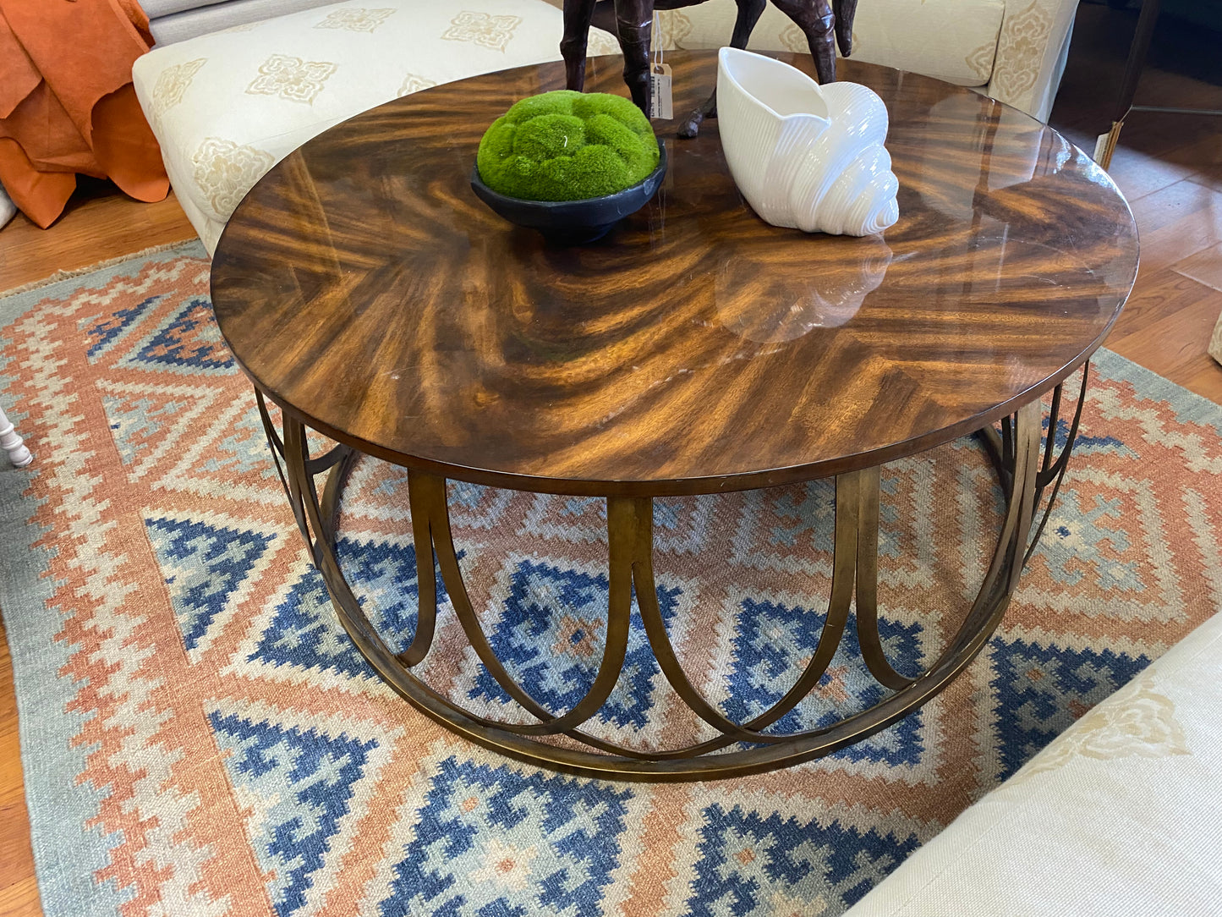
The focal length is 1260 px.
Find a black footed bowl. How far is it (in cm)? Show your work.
Position in the image: (573, 211)
Endpoints: (480, 200), (656, 189)
Size in pixels = √((656 − 480)² + (200 − 189)²) = 176 px
True size ≈ 21.7 cm
Distance from the camera = focal length × true size / size in pixels = 1260 × 21.7 / 176 = 155.4 cm
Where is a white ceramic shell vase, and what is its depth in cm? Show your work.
Position in the image: (805, 145)
Endpoints: (717, 65), (891, 224)
Size in pixels = √((891 − 717)² + (224 − 65)²) = 236 px
True size ≈ 28.9 cm
Distance from the camera = focal length × true size / size in pixels = 1260 × 28.9 / 236 = 154.3 cm
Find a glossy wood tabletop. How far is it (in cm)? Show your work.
Position in the image: (667, 301)
Endpoints: (220, 308), (1129, 286)
Size in pixels = √((1129 − 220)² + (308 − 286)²) = 909 px
True size ≈ 107.8 cm
Distance from the camera = focal length × true size / size in pixels = 1260 × 107.8 / 909 = 149.4 cm
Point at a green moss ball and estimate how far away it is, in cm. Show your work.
Position in the image: (567, 147)
Endpoints: (477, 156), (656, 139)
Size in pixels = √((656 − 477)² + (156 − 139)²) = 180 px
True size ≈ 22.0 cm
Distance from the camera = focal length × true size / size in pixels = 1260 × 22.0 / 180 = 154.0 cm
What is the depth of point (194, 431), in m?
2.291
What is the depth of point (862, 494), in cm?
139.9
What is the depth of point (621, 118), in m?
1.576
